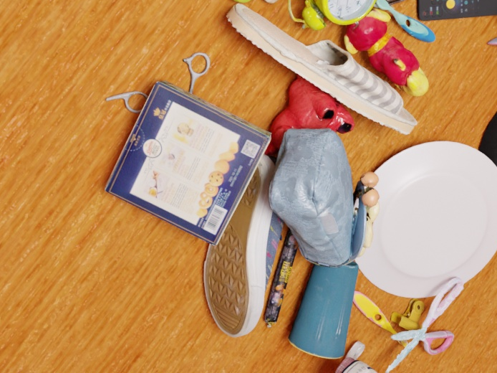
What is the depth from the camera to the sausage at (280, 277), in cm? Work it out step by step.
Opposite edges: (293, 236), (267, 326)
True size across the view ≈ 12.5 cm
Size in the image = √((293 - 267)² + (326 - 236)²) = 94 px
Focal length ≈ 660 px
Depth = focal length × true size / size in the image = 660 × 12.5 / 94 = 87.8 cm
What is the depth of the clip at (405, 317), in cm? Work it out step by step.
Opposite edges: (391, 314), (421, 314)
True size across the view ≈ 4.5 cm
Size in the image = 421 - 391 = 30 px
Depth = focal length × true size / size in the image = 660 × 4.5 / 30 = 99.0 cm
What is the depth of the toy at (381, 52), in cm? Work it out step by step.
Opposite edges: (369, 12), (422, 95)
True size across the view ≈ 12.5 cm
Size in the image = √((422 - 369)² + (95 - 12)²) = 98 px
Depth = focal length × true size / size in the image = 660 × 12.5 / 98 = 84.2 cm
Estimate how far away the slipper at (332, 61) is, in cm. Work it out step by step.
Opposite edges: (233, 6), (416, 125)
True size across the view ≈ 26.6 cm
Size in the image = √((416 - 233)² + (125 - 6)²) = 218 px
Depth = focal length × true size / size in the image = 660 × 26.6 / 218 = 80.5 cm
